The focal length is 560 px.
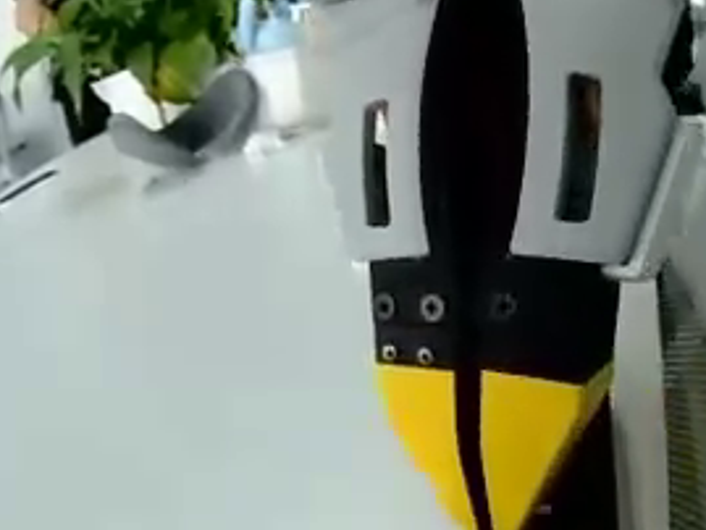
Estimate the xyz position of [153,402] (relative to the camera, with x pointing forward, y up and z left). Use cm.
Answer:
(23.0, -5.5, 9.1)

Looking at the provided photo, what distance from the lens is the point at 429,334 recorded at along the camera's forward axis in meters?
0.110

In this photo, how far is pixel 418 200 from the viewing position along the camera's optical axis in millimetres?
108

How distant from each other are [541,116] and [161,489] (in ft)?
0.564

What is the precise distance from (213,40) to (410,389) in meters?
0.603

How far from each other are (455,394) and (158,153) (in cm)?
50.8

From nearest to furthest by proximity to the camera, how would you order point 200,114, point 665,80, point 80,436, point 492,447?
point 665,80 < point 492,447 < point 80,436 < point 200,114

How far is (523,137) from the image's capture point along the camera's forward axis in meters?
0.106

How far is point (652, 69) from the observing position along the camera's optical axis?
7.8 cm

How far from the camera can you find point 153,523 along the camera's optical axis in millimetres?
168

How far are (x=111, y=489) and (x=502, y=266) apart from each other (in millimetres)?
172

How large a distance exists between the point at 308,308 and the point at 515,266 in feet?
0.593

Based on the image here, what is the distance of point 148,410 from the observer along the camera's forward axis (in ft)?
0.738

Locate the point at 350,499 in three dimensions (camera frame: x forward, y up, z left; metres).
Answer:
(0.161, -0.071, 0.004)

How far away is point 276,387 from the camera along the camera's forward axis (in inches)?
8.66

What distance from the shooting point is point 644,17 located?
76 millimetres

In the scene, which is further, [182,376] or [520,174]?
[182,376]

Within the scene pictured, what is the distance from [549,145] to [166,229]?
0.383 metres

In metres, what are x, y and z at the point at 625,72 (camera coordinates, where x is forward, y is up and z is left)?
(0.080, 0.034, -0.042)

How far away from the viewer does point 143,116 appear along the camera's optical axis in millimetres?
641

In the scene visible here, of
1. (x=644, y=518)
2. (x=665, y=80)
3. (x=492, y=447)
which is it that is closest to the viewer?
(x=665, y=80)
